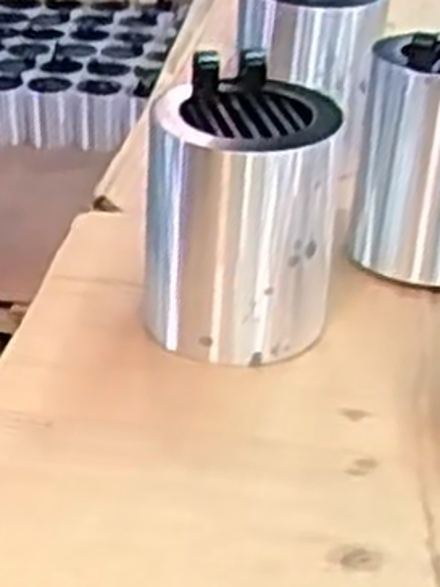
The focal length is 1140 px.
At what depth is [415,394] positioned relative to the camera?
0.53m

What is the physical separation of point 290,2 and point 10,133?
63.06 inches

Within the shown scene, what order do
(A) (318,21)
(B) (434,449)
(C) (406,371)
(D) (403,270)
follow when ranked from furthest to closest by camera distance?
1. (A) (318,21)
2. (D) (403,270)
3. (C) (406,371)
4. (B) (434,449)

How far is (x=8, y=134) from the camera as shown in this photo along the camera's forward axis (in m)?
2.22

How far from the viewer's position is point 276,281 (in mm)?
530

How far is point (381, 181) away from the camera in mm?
624

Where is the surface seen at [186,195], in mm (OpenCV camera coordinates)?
(-16, -44, 521)

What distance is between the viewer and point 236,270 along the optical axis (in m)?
0.53

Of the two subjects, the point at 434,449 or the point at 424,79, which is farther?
the point at 424,79

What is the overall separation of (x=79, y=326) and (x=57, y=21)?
2.09 metres

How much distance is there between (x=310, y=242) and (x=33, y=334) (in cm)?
14.4

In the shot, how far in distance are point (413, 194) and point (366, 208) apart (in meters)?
0.03

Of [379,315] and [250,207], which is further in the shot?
[379,315]

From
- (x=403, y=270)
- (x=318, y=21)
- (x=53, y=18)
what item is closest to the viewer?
(x=403, y=270)

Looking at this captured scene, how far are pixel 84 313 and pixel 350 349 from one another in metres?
0.14

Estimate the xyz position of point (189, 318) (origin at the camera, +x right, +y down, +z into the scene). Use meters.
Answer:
(-0.015, 0.012, 0.547)

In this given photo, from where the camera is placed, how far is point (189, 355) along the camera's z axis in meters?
0.55

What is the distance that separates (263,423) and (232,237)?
0.09m

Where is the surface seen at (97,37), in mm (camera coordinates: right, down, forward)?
(-262, -539, 2470)

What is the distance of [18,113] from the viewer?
7.261 feet

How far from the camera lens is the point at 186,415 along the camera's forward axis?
49.9 centimetres

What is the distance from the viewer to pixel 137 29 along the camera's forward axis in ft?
8.41

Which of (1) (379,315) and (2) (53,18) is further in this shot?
(2) (53,18)
